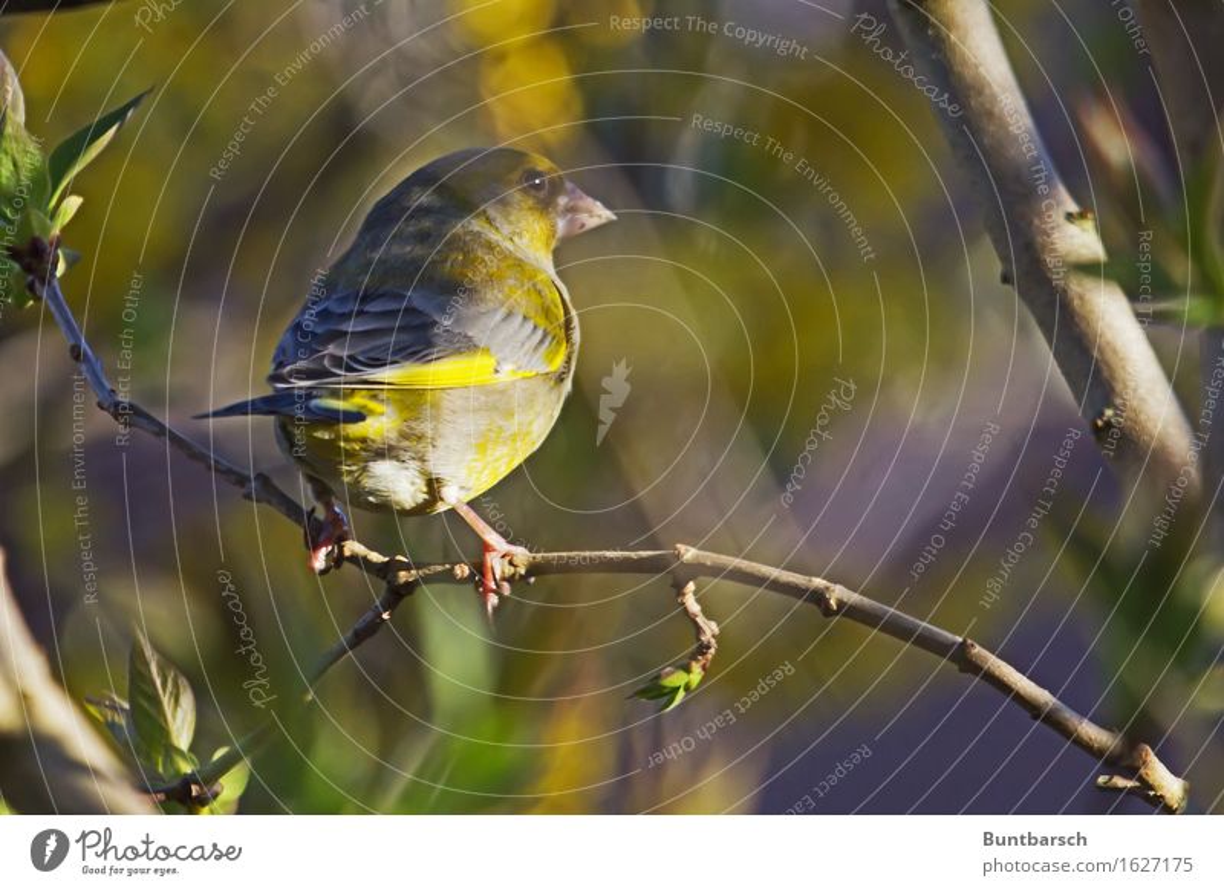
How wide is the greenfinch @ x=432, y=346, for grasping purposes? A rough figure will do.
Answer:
6 cm
